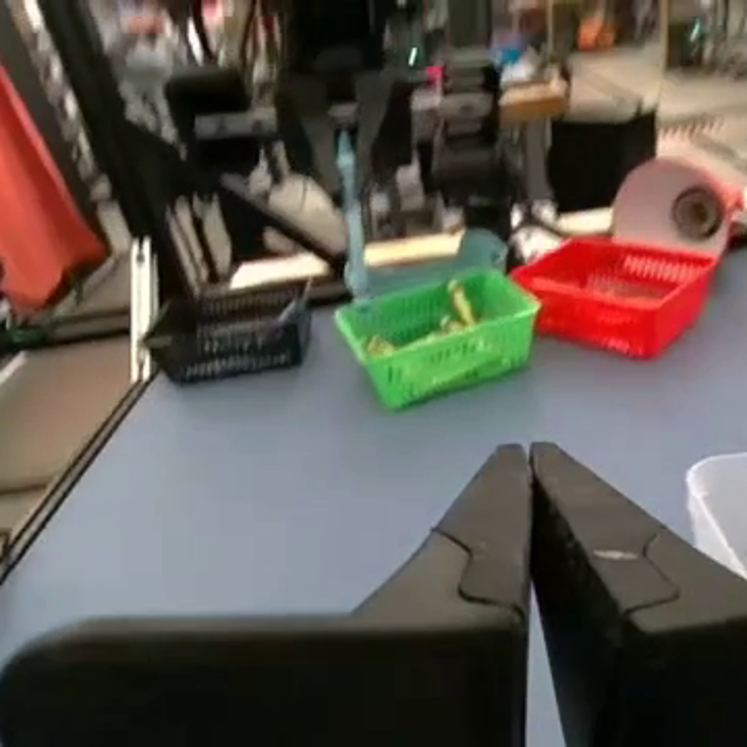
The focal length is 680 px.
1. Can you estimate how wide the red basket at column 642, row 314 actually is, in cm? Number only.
16
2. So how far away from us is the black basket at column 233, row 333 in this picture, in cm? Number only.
61
